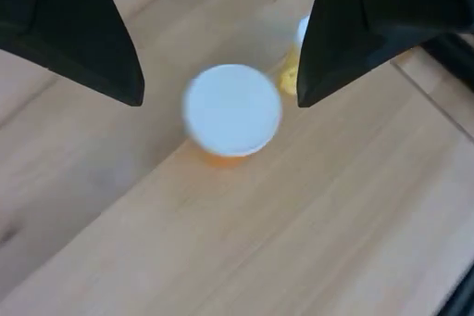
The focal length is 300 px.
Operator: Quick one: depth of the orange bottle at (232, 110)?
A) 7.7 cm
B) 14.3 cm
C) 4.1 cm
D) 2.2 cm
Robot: B)
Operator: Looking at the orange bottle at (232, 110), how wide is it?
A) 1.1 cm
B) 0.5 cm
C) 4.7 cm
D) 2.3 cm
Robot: C)
